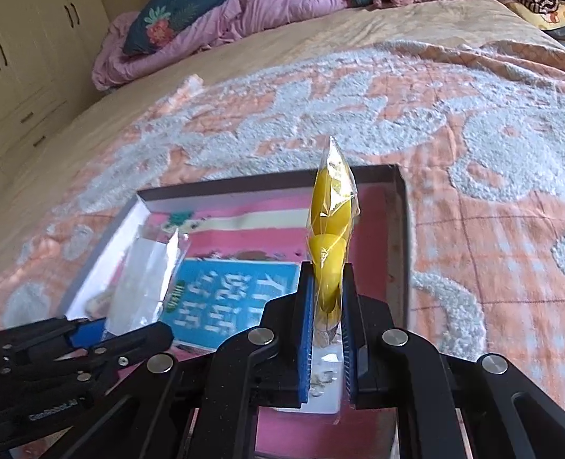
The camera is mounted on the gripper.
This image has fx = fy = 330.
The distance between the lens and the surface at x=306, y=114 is 458 mm.
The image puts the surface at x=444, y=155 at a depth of 300 mm.
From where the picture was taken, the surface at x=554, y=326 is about 144 mm away.
